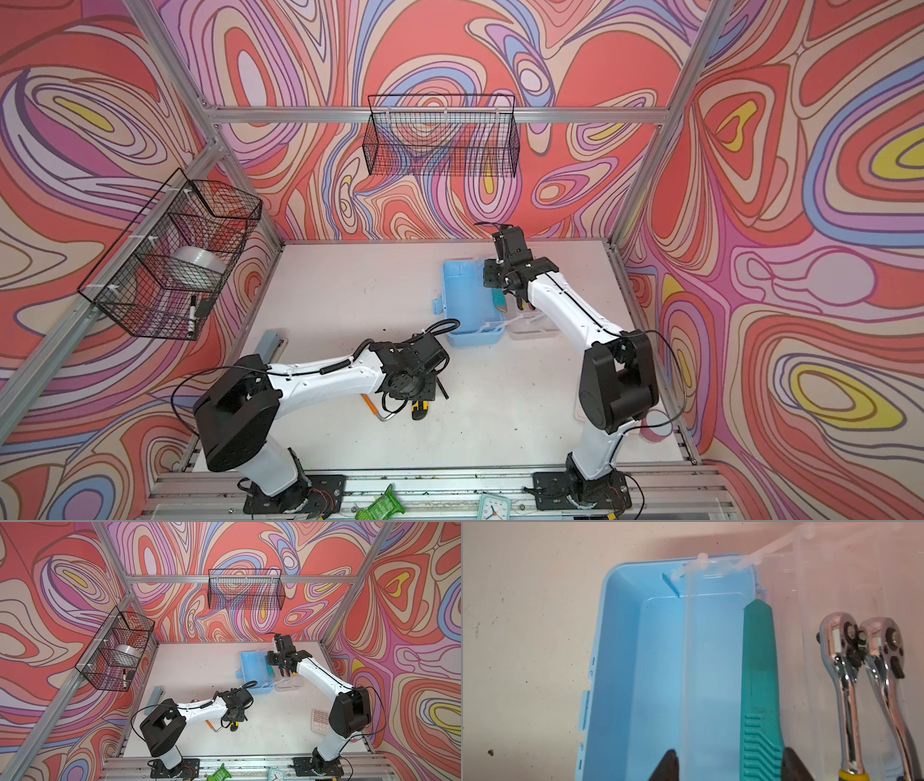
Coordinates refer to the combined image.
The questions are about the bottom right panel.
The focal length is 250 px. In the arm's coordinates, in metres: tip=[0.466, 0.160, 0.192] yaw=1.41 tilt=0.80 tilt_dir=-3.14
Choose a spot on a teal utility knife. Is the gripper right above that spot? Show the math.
Teal utility knife: pixel (760, 707)
Spot straight below the gripper: (743, 736)
Gap right in the picture ≈ 0.013 m
Gap up in the picture ≈ 0.018 m
Picture right, in the arm's axes = (cos(yaw), sin(yaw)) = (cos(1.41), sin(1.41)) = (0.160, 0.987)
Picture up, in the arm's axes = (-sin(yaw), cos(yaw)) = (-0.987, 0.160)
Move = gap right × picture right + gap up × picture up = 0.013 × (0.160, 0.987) + 0.018 × (-0.987, 0.160) = (-0.016, 0.016) m
Target = tip + move = (0.466, 0.160) + (-0.016, 0.016) = (0.450, 0.176) m
Distance to move = √((-0.016)² + 0.016²) = 0.023 m
Lined up (within 0.02 m)? 0.023 ≥ 0.02, so no
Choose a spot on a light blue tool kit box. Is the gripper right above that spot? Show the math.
Light blue tool kit box: pixel (634, 688)
Spot straight below the gripper: (743, 736)
Gap right in the picture ≈ -0.134 m
Gap up in the picture ≈ 0.040 m
Picture right, in the arm's axes = (cos(yaw), sin(yaw)) = (cos(1.41), sin(1.41)) = (0.160, 0.987)
Picture up, in the arm's axes = (-sin(yaw), cos(yaw)) = (-0.987, 0.160)
Move = gap right × picture right + gap up × picture up = -0.134 × (0.160, 0.987) + 0.040 × (-0.987, 0.160) = (-0.061, -0.126) m
Target = tip + move = (0.466, 0.160) + (-0.061, -0.126) = (0.405, 0.034) m
Distance to move = √((-0.061)² + (-0.126)²) = 0.140 m
Lined up (within 0.02 m)? 0.140 ≥ 0.02, so no
